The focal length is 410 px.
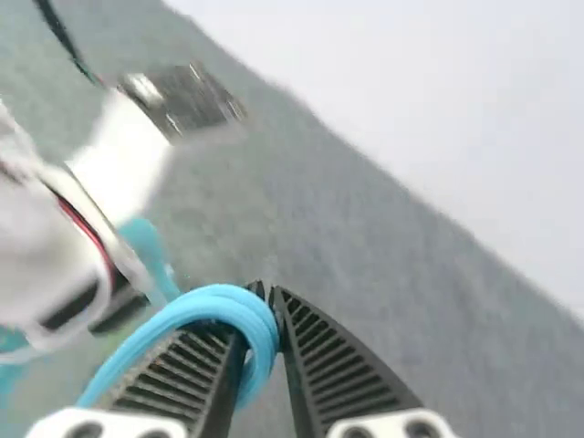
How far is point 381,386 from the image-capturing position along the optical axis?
8.6cm

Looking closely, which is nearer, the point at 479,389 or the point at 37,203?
the point at 37,203

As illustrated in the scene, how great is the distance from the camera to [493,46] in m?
0.40

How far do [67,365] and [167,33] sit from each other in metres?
0.38

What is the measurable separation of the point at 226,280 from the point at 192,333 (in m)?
0.24

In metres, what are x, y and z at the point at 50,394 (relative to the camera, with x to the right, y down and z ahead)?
(-0.156, 0.109, 0.256)

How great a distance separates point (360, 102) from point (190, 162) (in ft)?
0.72

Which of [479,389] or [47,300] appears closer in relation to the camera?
[47,300]

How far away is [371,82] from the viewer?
0.47 metres

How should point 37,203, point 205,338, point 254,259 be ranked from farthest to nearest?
1. point 254,259
2. point 37,203
3. point 205,338

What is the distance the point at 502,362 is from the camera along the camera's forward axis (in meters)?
0.41

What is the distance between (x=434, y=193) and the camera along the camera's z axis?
1.706 feet

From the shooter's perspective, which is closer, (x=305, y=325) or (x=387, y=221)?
(x=305, y=325)

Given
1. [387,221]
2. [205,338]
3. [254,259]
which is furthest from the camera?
[387,221]

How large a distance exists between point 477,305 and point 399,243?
4.17 inches

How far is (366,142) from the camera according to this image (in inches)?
20.50

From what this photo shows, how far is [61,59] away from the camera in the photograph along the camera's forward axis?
0.40 m

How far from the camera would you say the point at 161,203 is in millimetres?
360

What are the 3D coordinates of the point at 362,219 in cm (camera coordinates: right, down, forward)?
(6.7, 0.0, 44.7)

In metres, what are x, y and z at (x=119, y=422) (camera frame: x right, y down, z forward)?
(-0.032, 0.035, 0.072)

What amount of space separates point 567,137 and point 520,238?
0.14 meters

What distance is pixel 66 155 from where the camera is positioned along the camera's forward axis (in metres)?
0.35

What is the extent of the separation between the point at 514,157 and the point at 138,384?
1.546ft
